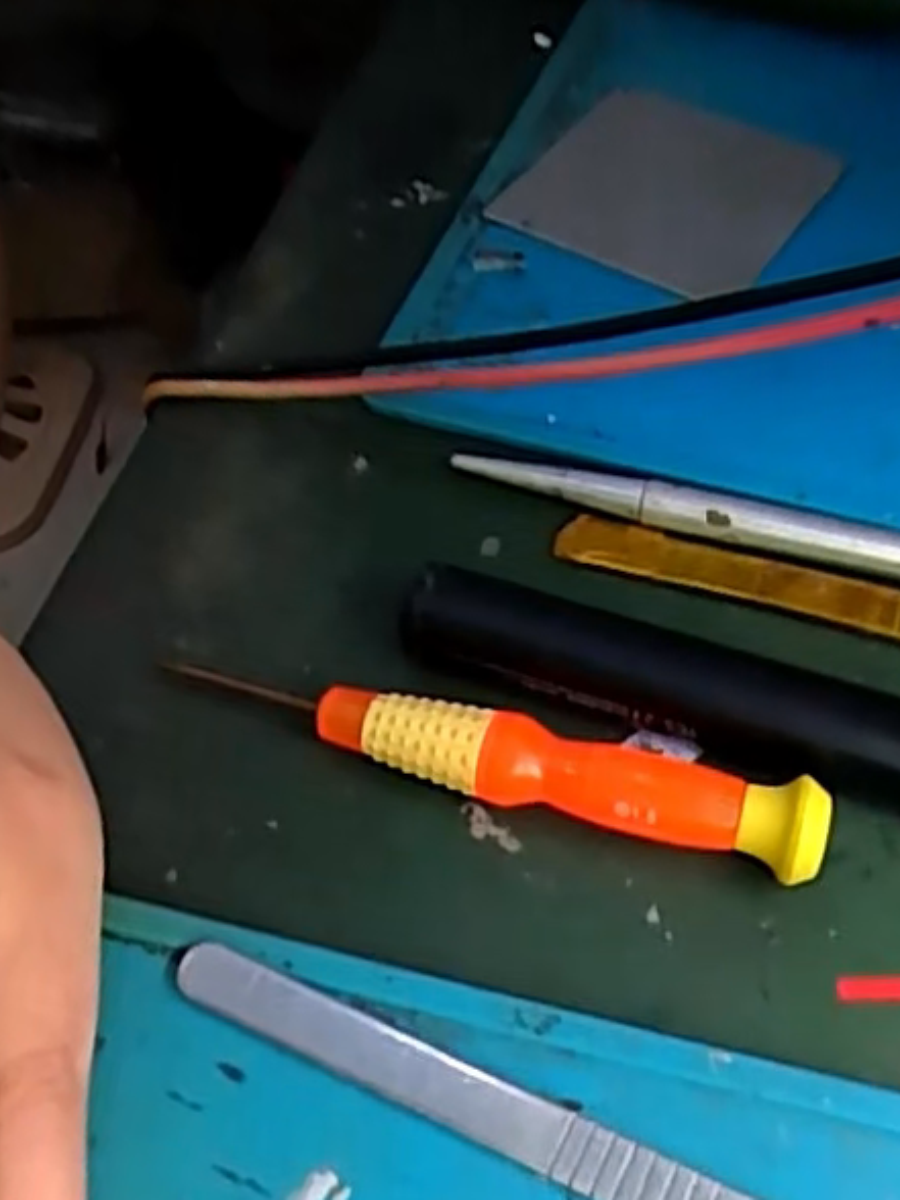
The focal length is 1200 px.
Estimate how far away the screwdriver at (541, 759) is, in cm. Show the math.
Opposite edges: (171, 671), (830, 822)
Physical size parallel to the image plane ~ 11.1 cm
Apparent size = sqrt((830 - 171)**2 + (822 - 671)**2) = 676 px
Distance = focal length * physical size / apparent size = 1200 * 11.1 / 676 = 19.7 cm
